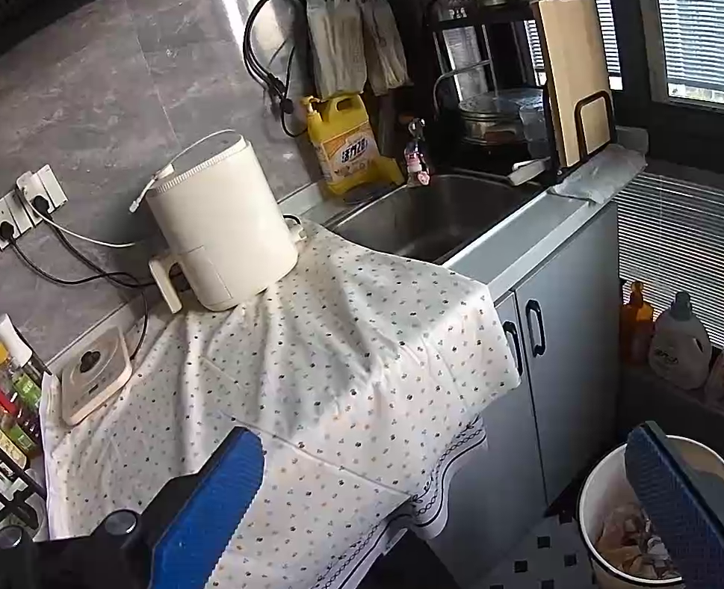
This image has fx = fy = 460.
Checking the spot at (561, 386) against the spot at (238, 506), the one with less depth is the spot at (238, 506).
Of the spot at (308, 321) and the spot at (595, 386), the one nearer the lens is the spot at (308, 321).
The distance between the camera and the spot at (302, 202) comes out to 1061 mm.
